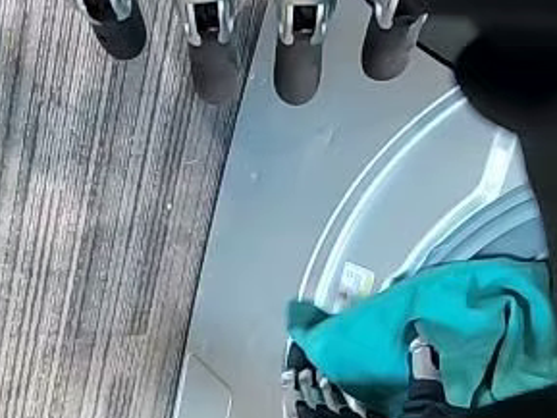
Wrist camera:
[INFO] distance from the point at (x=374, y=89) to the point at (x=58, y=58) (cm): 26.1
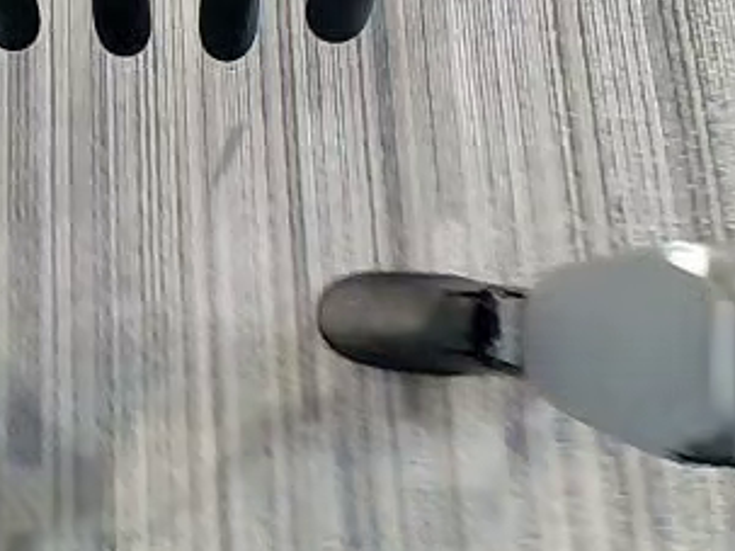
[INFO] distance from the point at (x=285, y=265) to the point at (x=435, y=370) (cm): 12.0
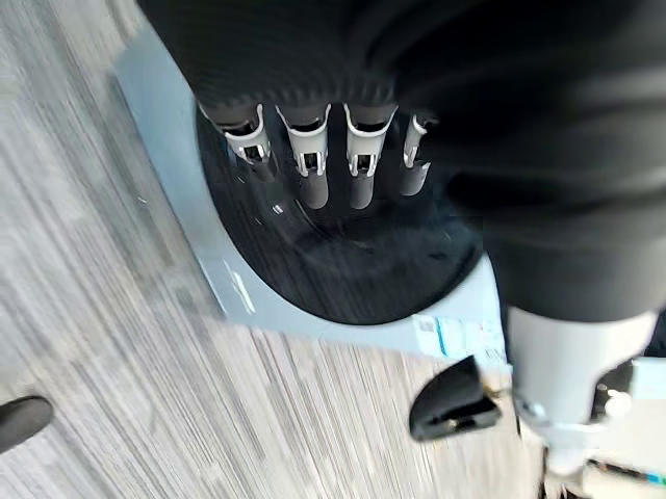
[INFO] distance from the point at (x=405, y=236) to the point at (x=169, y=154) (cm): 42.8
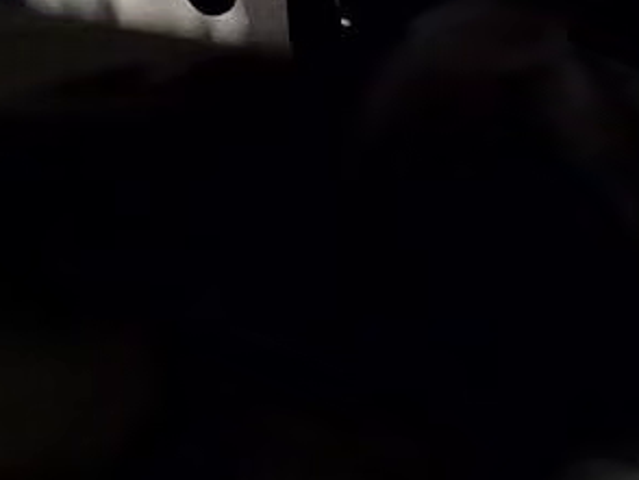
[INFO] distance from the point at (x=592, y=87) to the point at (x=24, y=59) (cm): 11.1
